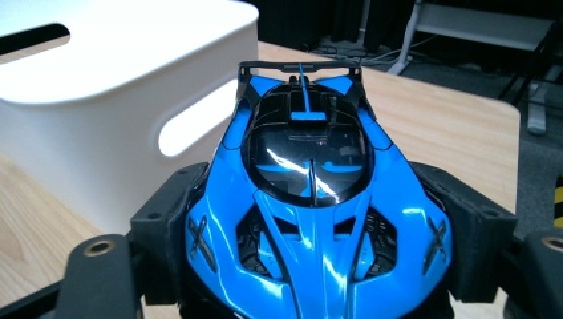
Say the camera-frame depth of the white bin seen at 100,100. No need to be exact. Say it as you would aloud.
Fourteen centimetres
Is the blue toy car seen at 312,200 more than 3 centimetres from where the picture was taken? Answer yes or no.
Yes
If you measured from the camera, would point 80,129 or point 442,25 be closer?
Point 80,129
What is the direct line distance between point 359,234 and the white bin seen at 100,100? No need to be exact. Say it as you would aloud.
Thirteen centimetres
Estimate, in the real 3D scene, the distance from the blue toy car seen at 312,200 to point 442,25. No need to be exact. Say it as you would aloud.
Two hundred four centimetres
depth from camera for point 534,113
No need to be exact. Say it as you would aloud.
One hundred forty-five centimetres
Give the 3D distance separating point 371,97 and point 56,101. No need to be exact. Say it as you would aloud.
Thirty-eight centimetres
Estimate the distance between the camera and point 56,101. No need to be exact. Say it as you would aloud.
Thirteen centimetres
